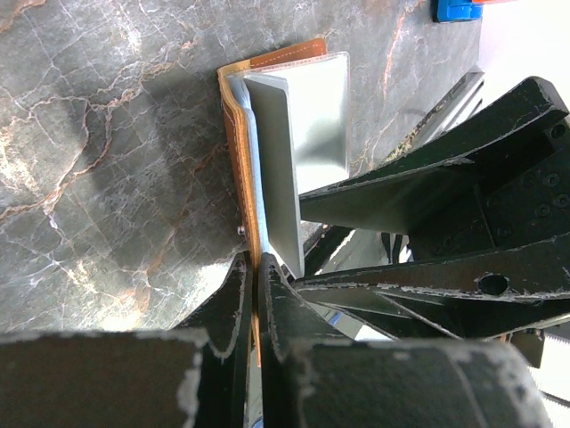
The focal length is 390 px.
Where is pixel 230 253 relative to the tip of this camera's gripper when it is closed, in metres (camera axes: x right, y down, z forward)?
(-0.019, 0.002, 0.059)

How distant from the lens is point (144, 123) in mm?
150

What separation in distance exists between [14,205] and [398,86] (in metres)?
0.324

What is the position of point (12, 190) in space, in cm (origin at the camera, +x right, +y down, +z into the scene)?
(-8.6, -0.7, 11.6)

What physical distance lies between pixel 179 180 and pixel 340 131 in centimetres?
12.1

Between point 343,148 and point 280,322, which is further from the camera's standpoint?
point 343,148

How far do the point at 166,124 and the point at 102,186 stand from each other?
3.7 cm

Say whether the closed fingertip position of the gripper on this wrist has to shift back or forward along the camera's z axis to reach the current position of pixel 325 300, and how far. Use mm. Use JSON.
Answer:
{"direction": "forward", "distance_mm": 24}

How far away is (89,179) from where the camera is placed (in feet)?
0.445

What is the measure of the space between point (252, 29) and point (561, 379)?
12.742 feet

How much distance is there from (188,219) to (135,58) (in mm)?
72

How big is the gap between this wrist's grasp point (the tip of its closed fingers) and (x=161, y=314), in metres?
0.061

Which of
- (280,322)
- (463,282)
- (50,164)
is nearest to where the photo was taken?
(280,322)

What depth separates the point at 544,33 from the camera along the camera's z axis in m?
0.558

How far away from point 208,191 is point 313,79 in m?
0.077

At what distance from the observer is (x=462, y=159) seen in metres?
0.172

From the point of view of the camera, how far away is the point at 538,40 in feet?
1.856

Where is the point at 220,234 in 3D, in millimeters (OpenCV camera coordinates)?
(-34, 11, 198)

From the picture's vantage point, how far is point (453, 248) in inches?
7.69

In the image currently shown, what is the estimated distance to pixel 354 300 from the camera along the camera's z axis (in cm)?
17.4

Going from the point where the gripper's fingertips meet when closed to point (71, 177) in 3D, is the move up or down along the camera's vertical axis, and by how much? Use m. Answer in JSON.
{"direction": "up", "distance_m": 0.032}

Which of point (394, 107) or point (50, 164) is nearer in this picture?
point (50, 164)

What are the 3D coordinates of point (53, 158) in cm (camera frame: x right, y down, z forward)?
(-7.8, -1.9, 12.4)

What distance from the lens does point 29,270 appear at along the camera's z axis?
0.124 meters

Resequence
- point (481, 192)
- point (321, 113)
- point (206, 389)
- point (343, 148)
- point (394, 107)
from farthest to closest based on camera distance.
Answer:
point (394, 107), point (343, 148), point (321, 113), point (481, 192), point (206, 389)

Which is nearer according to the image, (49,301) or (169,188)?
(49,301)

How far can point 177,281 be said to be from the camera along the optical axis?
18.0cm
